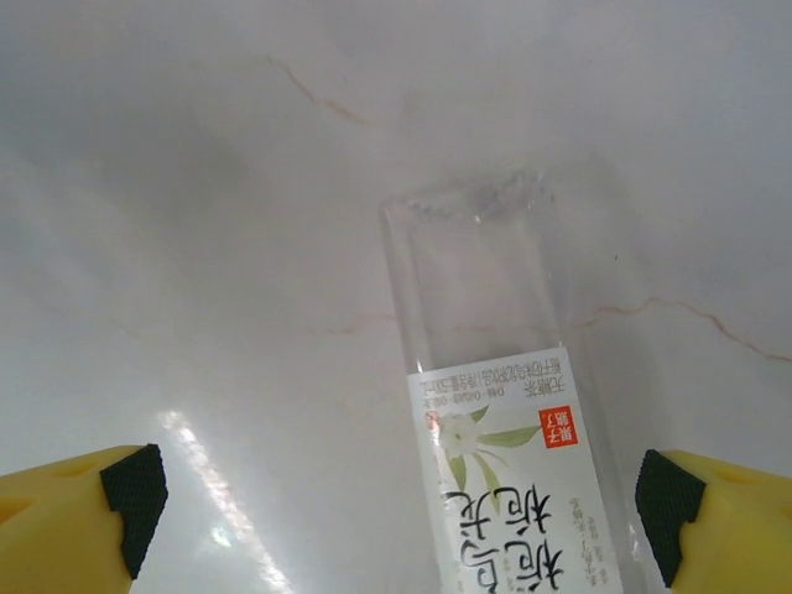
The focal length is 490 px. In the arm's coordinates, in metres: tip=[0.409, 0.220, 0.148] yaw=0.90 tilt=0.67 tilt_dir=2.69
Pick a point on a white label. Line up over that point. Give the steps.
White label: pixel (517, 512)
Going straight down, the gripper lands at: (438, 434)
Gap right in the picture ~ 0.026 m
Gap up in the picture ~ -0.024 m
Picture right, in the arm's axes = (cos(yaw), sin(yaw)) = (cos(0.90), sin(0.90)) = (0.622, 0.783)
Picture up, in the arm's axes = (-sin(yaw), cos(yaw)) = (-0.783, 0.622)
Move = gap right * picture right + gap up * picture up = 0.026 * (0.622, 0.783) + (-0.024) * (-0.783, 0.622) = (0.035, 0.005) m
Goal = tip + move = (0.409, 0.220) + (0.035, 0.005) = (0.444, 0.225) m
Length of the move = sqrt(0.035**2 + 0.005**2) = 0.035 m
Already lined up (within 0.02 m)? 0.035 >= 0.02, so no
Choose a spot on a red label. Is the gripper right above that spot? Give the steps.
Red label: pixel (559, 430)
Going straight down, the gripper lands at: (438, 434)
Gap right in the picture ~ 0.040 m
Gap up in the picture ~ 0.002 m
Picture right, in the arm's axes = (cos(yaw), sin(yaw)) = (cos(0.90), sin(0.90)) = (0.622, 0.783)
Picture up, in the arm's axes = (-sin(yaw), cos(yaw)) = (-0.783, 0.622)
Move = gap right * picture right + gap up * picture up = 0.040 * (0.622, 0.783) + 0.002 * (-0.783, 0.622) = (0.023, 0.033) m
Goal = tip + move = (0.409, 0.220) + (0.023, 0.033) = (0.432, 0.253) m
Length of the move = sqrt(0.023**2 + 0.033**2) = 0.040 m
Lined up (within 0.02 m)? 0.040 >= 0.02, so no
